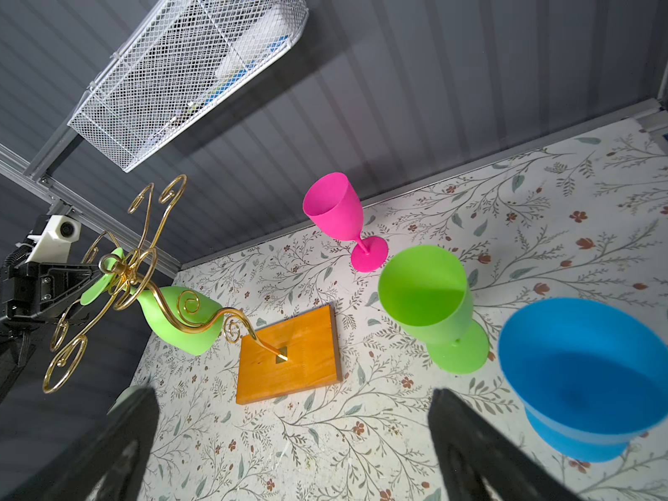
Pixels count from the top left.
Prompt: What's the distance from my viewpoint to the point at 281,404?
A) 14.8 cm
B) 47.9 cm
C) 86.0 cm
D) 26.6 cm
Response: B

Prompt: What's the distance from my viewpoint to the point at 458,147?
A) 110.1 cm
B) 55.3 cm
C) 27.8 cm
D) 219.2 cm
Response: B

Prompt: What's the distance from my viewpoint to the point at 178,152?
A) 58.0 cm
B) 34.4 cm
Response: A

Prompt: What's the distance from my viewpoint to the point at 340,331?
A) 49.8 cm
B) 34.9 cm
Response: A

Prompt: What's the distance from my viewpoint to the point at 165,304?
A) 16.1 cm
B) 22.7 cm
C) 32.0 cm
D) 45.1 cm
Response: C

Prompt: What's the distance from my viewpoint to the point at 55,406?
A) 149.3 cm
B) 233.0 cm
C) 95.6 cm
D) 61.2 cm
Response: D

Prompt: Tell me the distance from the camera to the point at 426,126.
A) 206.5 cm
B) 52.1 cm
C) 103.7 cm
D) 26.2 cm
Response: B

